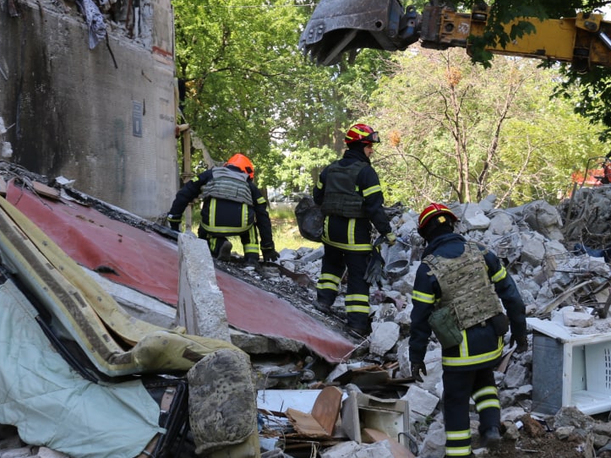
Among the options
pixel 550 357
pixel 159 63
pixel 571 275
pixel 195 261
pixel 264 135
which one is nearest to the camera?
pixel 195 261

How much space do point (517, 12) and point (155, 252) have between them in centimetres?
389

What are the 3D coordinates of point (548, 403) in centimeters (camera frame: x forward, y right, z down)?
(599, 164, 118)

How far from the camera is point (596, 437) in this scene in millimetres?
5497

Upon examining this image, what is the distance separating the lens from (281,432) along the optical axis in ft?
15.5

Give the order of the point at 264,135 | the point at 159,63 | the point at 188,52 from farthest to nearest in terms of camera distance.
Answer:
the point at 264,135
the point at 188,52
the point at 159,63

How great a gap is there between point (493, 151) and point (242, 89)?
573 centimetres

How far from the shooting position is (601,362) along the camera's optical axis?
626 centimetres

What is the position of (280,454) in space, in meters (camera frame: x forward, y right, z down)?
(4.45, -0.12, 1.11)

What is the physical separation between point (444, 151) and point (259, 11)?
5.31 meters

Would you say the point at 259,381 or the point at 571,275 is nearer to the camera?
the point at 259,381

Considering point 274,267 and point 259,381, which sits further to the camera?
point 274,267

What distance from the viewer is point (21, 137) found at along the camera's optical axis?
8.56 m

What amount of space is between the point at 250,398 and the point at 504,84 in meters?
16.7

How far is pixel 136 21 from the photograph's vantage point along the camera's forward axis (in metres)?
11.2

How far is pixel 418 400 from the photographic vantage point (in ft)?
19.2

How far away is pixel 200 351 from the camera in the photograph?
3.67 meters

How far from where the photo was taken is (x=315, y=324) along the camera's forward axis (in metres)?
6.83

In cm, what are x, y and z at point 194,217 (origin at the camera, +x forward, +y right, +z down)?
(2018, -248, -26)

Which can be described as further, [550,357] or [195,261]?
[550,357]

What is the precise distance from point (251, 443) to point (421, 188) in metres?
17.8

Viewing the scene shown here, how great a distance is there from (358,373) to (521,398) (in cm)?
130

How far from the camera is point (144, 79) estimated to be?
1095cm
